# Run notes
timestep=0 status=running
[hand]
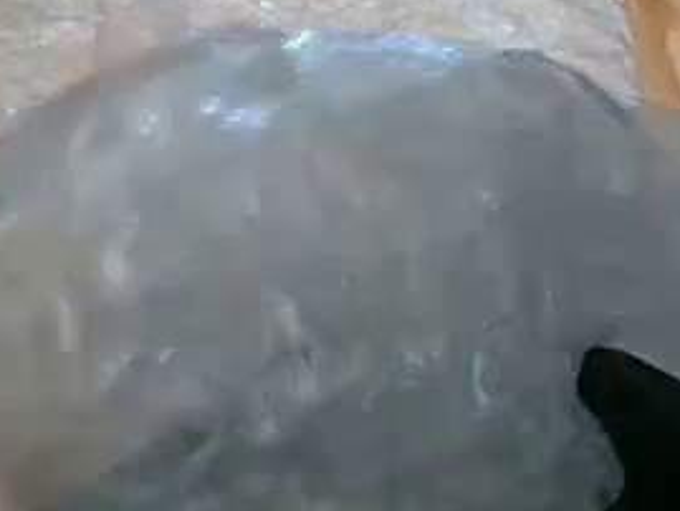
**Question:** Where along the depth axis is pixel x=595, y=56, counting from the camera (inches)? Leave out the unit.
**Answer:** 10.0

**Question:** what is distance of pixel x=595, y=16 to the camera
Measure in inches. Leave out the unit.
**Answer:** 10.5

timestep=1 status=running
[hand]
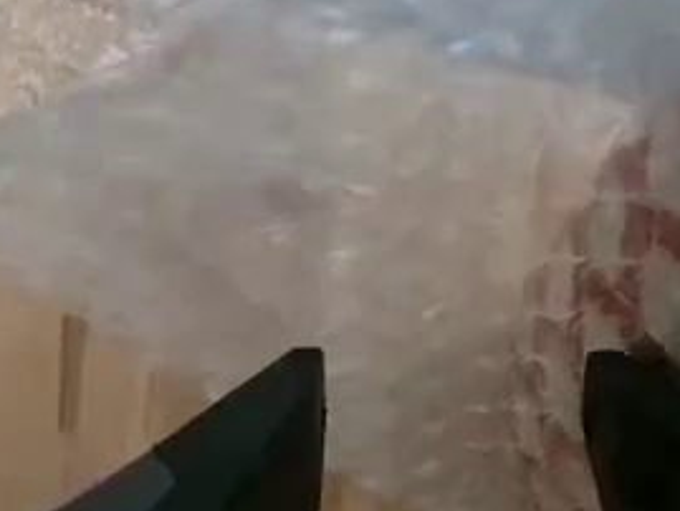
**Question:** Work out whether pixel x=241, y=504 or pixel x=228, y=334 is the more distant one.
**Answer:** pixel x=228, y=334

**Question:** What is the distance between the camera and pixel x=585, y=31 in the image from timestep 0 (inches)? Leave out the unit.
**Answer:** 10.2

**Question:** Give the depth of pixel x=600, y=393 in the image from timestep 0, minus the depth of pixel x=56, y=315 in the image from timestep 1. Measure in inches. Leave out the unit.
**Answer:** -2.1

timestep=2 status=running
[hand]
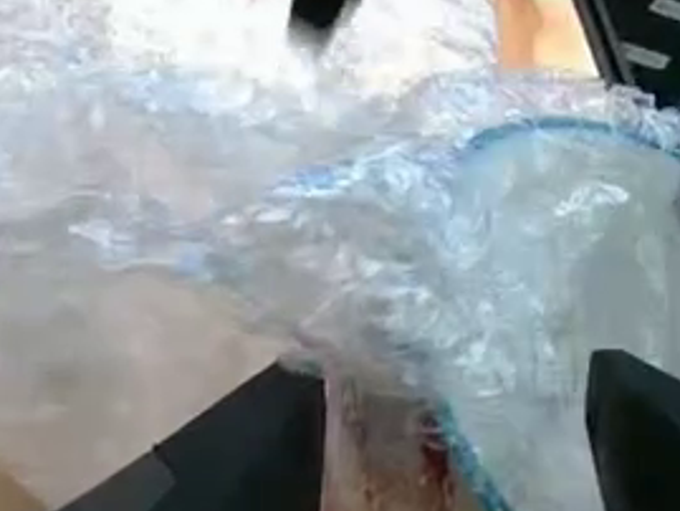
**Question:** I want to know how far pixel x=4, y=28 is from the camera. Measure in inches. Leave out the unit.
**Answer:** 8.6

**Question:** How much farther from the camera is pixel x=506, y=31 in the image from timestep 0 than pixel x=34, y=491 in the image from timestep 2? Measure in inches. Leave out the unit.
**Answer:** 3.8

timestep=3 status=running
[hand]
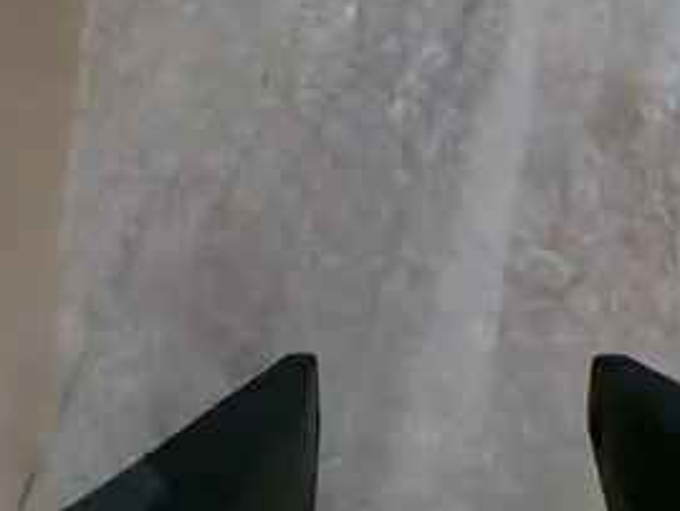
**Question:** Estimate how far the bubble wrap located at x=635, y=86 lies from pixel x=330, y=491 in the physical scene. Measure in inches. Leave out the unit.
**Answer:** 4.6

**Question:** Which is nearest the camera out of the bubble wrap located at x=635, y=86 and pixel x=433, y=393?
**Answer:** pixel x=433, y=393

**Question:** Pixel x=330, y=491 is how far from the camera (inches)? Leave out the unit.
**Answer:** 5.7

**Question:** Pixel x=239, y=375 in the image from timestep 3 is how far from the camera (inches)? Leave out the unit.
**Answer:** 5.9

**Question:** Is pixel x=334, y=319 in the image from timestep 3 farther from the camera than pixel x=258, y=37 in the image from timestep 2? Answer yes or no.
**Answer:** No

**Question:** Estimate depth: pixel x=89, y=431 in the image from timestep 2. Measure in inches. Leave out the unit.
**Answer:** 6.3

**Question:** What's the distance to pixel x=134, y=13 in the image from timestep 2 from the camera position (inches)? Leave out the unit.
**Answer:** 9.5

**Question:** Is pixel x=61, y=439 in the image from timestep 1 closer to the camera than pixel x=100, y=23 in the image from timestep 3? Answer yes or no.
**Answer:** Yes

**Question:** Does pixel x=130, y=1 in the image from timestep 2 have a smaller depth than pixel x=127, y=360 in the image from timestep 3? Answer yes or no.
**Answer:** No

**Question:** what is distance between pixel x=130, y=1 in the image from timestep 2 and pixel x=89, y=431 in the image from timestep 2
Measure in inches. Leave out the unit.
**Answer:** 5.4

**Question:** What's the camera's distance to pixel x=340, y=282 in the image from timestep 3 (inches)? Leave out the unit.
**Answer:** 6.3

